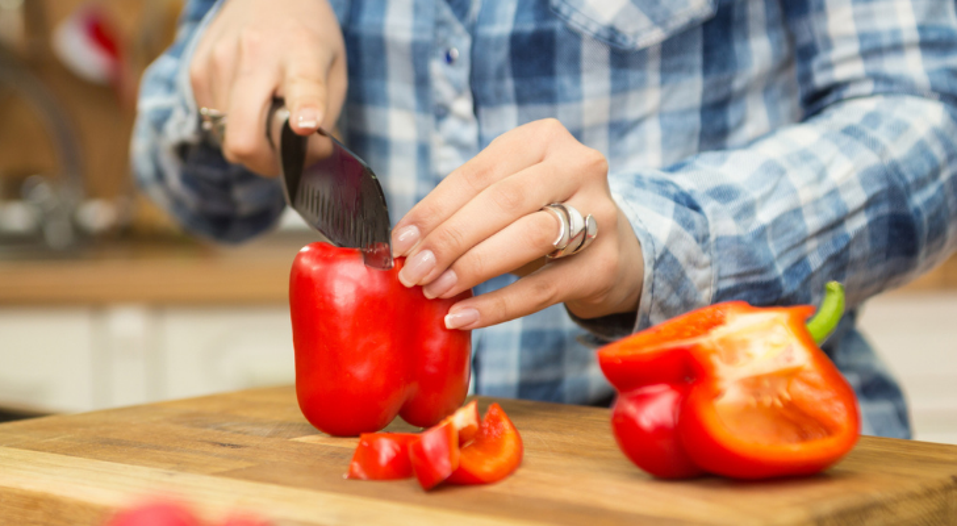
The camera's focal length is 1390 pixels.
Looking at the picture, what's the actual width of the shirt cuff @ [660, 255]? In mm, please. Roughly is fine. Digits only.
63
30 millimeters wide hole, the silver ring @ [571, 230] pass or not
Yes
100 millimeters of clearance, enough for the red bell pepper @ [732, 393]?
Yes
